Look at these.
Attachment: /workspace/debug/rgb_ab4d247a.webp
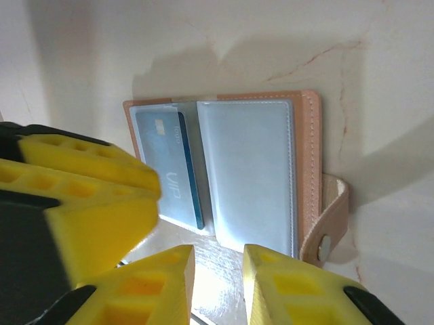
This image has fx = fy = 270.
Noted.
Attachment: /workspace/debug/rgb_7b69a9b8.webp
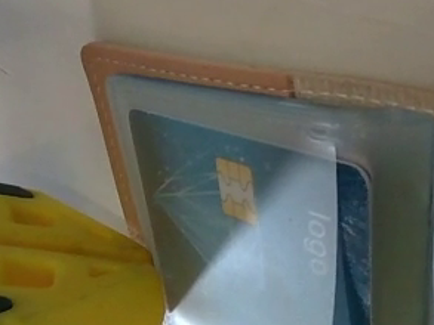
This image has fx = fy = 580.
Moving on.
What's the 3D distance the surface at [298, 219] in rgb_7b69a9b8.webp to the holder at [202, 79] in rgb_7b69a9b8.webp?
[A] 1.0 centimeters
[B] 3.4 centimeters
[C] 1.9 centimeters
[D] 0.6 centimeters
B
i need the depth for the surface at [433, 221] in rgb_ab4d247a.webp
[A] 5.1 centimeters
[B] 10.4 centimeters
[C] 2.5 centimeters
B
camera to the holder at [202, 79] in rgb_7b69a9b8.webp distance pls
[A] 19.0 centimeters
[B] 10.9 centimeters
B
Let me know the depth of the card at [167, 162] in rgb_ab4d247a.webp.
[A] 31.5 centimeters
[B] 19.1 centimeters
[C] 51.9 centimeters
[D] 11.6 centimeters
B
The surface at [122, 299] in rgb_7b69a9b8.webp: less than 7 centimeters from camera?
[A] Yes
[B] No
B
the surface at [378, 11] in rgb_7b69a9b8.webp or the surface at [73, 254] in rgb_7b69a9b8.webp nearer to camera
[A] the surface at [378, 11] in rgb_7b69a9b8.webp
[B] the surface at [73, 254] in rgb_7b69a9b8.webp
A
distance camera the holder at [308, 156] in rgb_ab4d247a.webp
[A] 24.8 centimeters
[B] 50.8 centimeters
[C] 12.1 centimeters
C
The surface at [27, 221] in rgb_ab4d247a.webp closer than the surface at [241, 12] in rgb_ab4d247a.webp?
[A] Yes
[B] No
A
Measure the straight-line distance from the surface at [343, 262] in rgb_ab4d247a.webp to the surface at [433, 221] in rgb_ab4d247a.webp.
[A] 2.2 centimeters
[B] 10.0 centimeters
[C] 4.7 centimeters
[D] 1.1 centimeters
C
